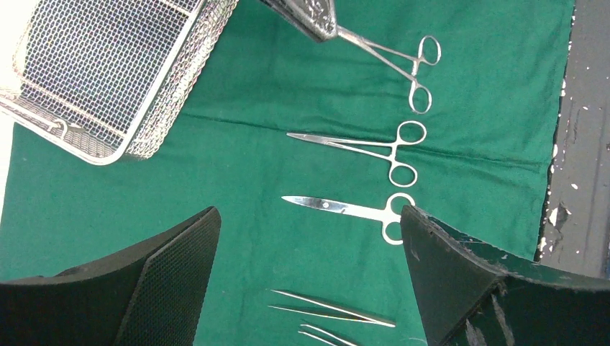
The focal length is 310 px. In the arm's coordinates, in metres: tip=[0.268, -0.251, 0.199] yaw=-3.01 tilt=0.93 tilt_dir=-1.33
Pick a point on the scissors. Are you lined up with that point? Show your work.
Scissors: pixel (335, 142)
Where the gripper would land if lowered vertically: (335, 200)
Gap right in the picture ~ 0.001 m
Gap up in the picture ~ 0.060 m
Picture right, in the arm's axes = (cos(yaw), sin(yaw)) = (cos(-3.01), sin(-3.01)) = (-0.991, -0.131)
Picture up, in the arm's axes = (-sin(yaw), cos(yaw)) = (0.131, -0.991)
Move = gap right * picture right + gap up * picture up = 0.001 * (-0.991, -0.131) + 0.060 * (0.131, -0.991) = (0.007, -0.060) m
Goal = tip + move = (0.268, -0.251) + (0.007, -0.060) = (0.275, -0.311) m
Distance to move = sqrt(0.007**2 + (-0.060)**2) = 0.060 m
Lined up (within 0.02 m)? 0.060 >= 0.02, so no
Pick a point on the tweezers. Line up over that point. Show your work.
Tweezers: pixel (348, 315)
Where the gripper would land if lowered vertically: (335, 200)
Gap right in the picture ~ 0.015 m
Gap up in the picture ~ -0.119 m
Picture right, in the arm's axes = (cos(yaw), sin(yaw)) = (cos(-3.01), sin(-3.01)) = (-0.991, -0.131)
Picture up, in the arm's axes = (-sin(yaw), cos(yaw)) = (0.131, -0.991)
Move = gap right * picture right + gap up * picture up = 0.015 * (-0.991, -0.131) + (-0.119) * (0.131, -0.991) = (-0.030, 0.116) m
Goal = tip + move = (0.268, -0.251) + (-0.030, 0.116) = (0.238, -0.135) m
Distance to move = sqrt((-0.030)**2 + 0.116**2) = 0.120 m
Already lined up (within 0.02 m)? 0.120 >= 0.02, so no
